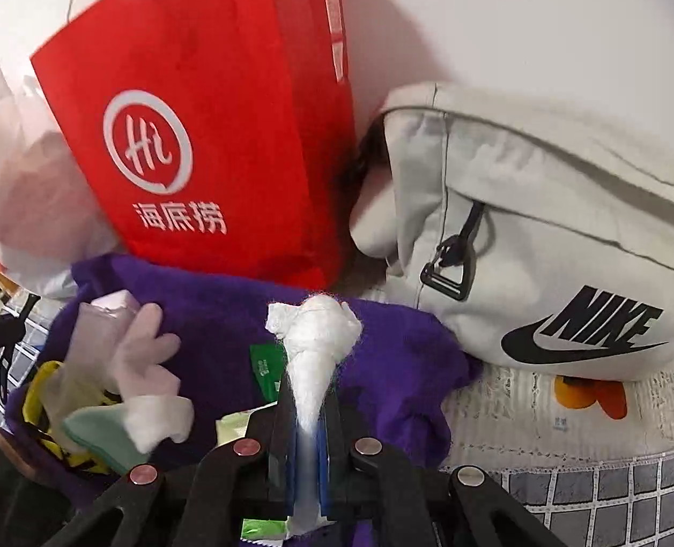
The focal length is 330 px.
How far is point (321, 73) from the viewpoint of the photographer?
0.18 meters

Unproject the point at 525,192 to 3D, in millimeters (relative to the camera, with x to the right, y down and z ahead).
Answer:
(101, -45, 153)

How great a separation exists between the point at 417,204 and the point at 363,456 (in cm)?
15.9

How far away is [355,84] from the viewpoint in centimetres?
24.6

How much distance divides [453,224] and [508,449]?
153 mm

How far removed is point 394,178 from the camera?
192 mm

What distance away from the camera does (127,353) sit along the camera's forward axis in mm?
176

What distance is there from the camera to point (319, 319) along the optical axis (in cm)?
12.3

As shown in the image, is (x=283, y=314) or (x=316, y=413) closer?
(x=316, y=413)

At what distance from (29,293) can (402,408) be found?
0.929 feet

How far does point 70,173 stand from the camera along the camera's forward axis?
262 mm

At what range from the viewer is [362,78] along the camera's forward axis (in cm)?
24.2

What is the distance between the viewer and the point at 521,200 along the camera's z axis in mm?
155

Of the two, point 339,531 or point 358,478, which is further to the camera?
point 339,531

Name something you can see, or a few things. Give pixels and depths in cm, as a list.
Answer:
- white wad (314, 341): 11.8 cm
- purple towel (397, 357): 20.6 cm

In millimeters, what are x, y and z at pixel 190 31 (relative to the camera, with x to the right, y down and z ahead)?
(-73, -132, 129)

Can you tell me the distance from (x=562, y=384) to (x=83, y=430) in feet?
1.13
